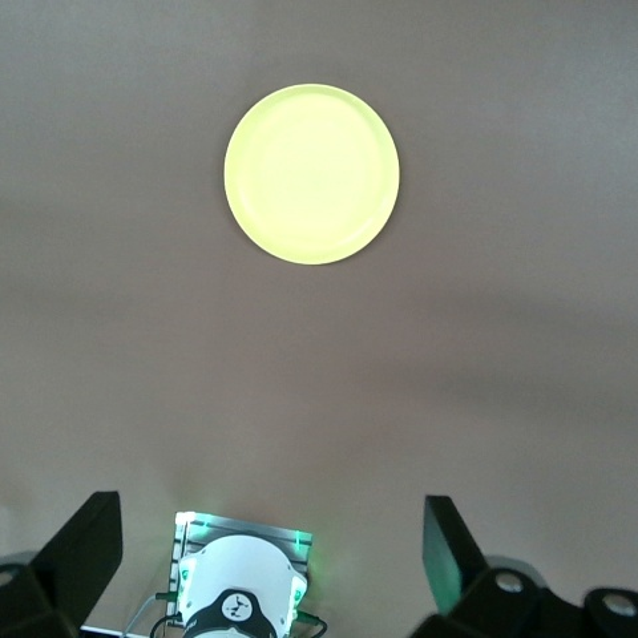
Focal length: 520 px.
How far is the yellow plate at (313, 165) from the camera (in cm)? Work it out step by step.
Physical size ≈ 18.5 cm
Opposite edges: (311, 84), (311, 263)
Size in the image = 263 − 84 = 179 px
Distance from the camera = focal length × physical size ÷ size in the image = 520 × 18.5 ÷ 179 = 53.7 cm
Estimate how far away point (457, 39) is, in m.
0.51
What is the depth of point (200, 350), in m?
0.63
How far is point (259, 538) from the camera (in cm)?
72.7
